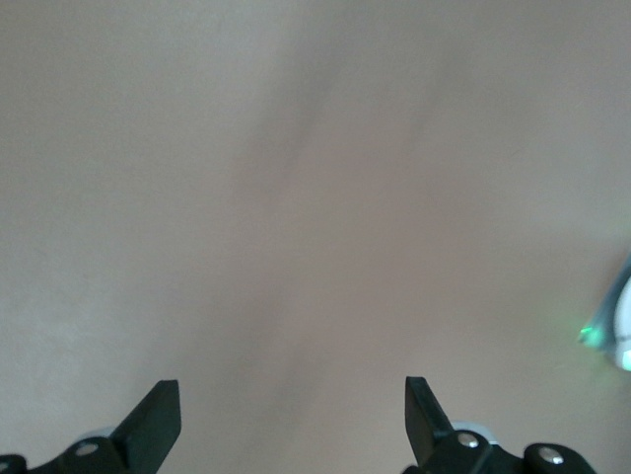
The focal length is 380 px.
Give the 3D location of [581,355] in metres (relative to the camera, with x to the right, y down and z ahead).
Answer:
(0.326, 0.141, 0.470)

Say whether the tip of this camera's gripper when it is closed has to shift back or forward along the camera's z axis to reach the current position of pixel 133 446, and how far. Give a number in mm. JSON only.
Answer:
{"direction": "back", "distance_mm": 49}

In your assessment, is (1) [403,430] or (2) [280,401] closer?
(2) [280,401]

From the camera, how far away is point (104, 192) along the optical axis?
28.2 cm

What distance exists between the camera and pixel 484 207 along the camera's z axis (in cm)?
38.1

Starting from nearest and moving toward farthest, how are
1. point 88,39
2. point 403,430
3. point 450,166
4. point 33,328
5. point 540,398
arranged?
point 88,39 → point 33,328 → point 450,166 → point 403,430 → point 540,398

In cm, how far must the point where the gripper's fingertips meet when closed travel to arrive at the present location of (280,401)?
21.9

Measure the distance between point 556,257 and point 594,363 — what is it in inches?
6.70

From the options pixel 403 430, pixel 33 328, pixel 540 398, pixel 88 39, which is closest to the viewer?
pixel 88 39

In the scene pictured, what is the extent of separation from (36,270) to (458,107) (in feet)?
1.23

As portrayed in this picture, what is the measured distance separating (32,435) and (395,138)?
38.8cm

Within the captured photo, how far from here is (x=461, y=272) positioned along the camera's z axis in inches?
15.36

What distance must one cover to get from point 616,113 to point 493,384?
32.5cm

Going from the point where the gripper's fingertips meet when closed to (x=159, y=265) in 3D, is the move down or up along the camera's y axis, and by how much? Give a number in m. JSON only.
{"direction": "up", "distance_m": 0.043}

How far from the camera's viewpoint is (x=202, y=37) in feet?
0.91

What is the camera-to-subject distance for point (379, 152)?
1.104 feet

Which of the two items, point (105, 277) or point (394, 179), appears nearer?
point (105, 277)

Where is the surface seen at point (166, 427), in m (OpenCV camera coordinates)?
(-0.055, 0.067, 0.137)

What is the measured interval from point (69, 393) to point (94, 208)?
152mm

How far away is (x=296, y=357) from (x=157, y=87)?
254 millimetres

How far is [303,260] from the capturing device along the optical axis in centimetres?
33.8

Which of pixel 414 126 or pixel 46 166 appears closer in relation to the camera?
pixel 46 166

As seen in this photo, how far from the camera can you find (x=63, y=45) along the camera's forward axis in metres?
0.26

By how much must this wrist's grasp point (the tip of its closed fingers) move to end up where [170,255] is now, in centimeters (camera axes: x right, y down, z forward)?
(-10.8, -5.1, 14.1)

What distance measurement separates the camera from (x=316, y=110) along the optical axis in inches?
12.33

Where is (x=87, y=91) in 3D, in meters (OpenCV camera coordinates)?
(-0.162, -0.105, 0.265)

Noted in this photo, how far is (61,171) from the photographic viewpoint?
27.1cm
